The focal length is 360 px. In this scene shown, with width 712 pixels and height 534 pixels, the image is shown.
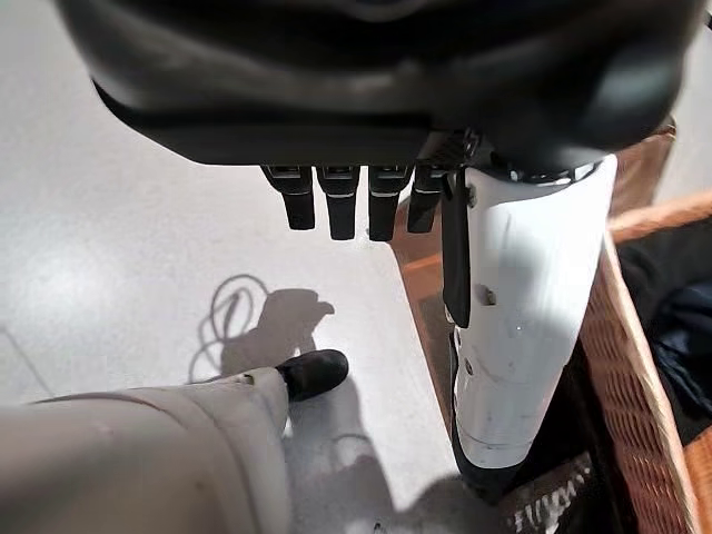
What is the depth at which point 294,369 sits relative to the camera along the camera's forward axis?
49.3 centimetres

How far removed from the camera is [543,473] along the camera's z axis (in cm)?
52.6

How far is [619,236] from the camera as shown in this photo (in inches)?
11.06

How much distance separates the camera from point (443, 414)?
564 mm
